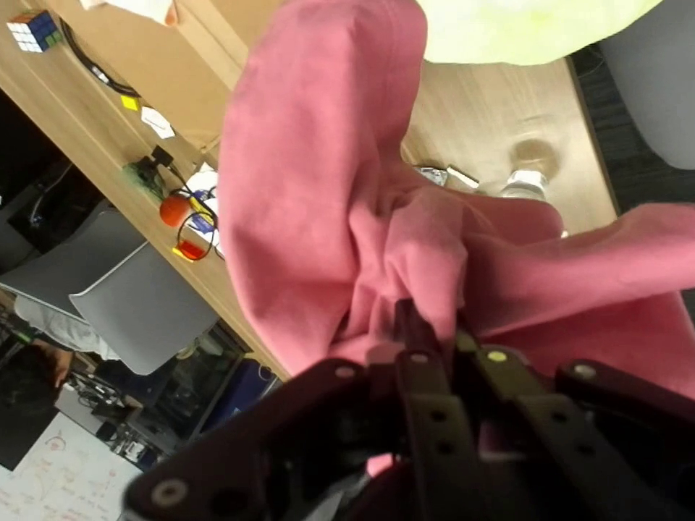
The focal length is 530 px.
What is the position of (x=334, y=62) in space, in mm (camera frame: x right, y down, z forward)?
(-4, -62, 167)

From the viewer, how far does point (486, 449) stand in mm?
123

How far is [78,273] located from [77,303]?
200 mm

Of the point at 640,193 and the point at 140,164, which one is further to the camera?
the point at 640,193

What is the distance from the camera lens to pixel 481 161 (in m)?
0.891

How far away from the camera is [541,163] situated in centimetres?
84.6

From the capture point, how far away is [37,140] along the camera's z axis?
2.326m

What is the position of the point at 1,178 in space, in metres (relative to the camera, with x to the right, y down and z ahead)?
(-1.466, -0.349, 2.211)

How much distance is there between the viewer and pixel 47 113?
129.5 cm

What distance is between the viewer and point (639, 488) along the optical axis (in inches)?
3.07

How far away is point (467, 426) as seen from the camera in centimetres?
9.6

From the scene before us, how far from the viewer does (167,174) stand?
4.159 feet

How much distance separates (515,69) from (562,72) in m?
0.062

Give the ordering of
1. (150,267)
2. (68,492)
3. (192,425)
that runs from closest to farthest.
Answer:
(150,267) → (68,492) → (192,425)

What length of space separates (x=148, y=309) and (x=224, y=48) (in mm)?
1245

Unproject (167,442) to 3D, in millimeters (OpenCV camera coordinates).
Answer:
(-1207, 1221, 3516)

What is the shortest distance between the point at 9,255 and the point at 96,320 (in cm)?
182.7

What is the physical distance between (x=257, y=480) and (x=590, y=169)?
84.5cm

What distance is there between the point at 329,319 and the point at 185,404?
376.7cm

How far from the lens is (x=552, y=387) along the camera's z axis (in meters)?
0.123

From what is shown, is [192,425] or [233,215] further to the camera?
[192,425]

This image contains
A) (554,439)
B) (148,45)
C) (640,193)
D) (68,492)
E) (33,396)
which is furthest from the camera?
(68,492)

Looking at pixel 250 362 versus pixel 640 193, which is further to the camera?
pixel 250 362
